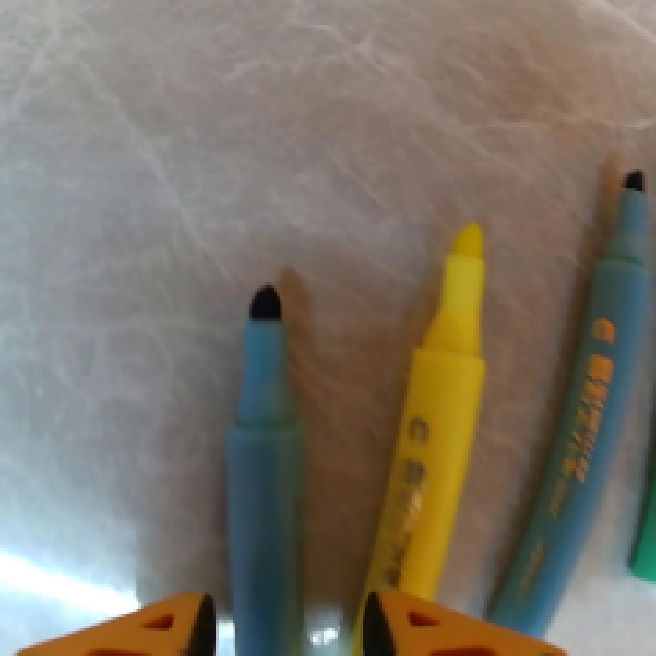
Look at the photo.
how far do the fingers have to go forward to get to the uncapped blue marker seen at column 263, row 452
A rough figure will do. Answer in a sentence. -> Along where the gripper points, the separation between its tips and the uncapped blue marker seen at column 263, row 452 is 18 millimetres.
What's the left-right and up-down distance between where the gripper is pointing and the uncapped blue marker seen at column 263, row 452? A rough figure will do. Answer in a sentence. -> To line the gripper up with the uncapped blue marker seen at column 263, row 452, it should move 4 millimetres to the left and 21 millimetres up.
